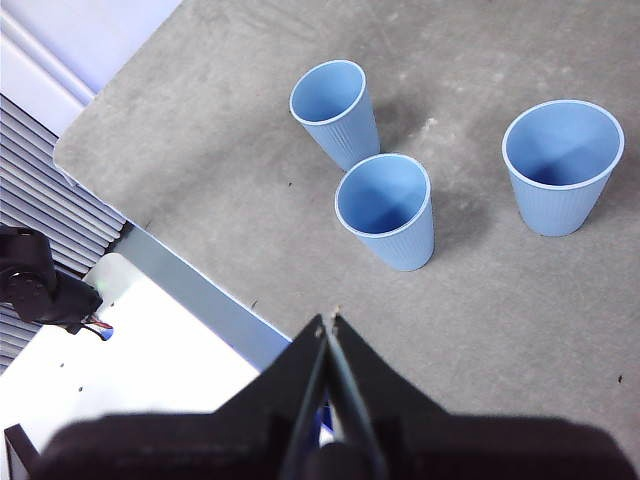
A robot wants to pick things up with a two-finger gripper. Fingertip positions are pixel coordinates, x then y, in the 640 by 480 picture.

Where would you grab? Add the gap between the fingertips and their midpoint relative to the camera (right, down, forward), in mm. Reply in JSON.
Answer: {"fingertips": [[341, 228], [435, 184]], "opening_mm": 90, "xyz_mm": [53, -28, 396]}

